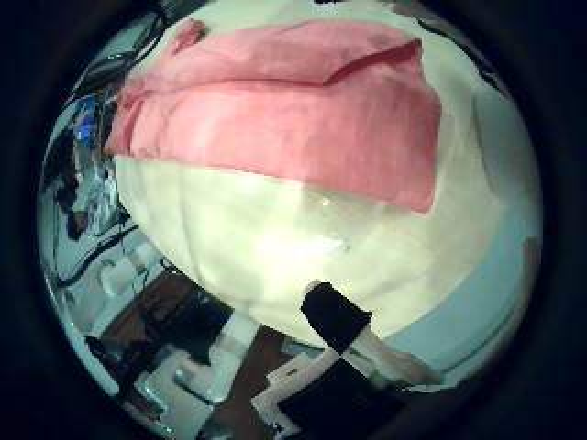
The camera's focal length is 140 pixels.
Input: Am I right that point 228,235 is closer to the camera than point 202,270, or not? Return a boolean.
Output: true
Input: What's the z-distance of point 389,272 from the camera? No need to be exact.
Output: Its depth is about 155mm.
Input: Of point 208,173 and point 375,145, which sits deeper in the scene?
Output: That would be point 208,173.
Input: Which is nearest the camera out of point 353,107 and point 274,286?
Output: Point 353,107 is nearer.
Input: How far apart are point 389,272 and point 202,270 in real space, point to point? No need to be exact.
Output: About 389mm, straight-line.
Input: distance point 228,235 and point 274,286
No need to be exact.
Output: 122mm
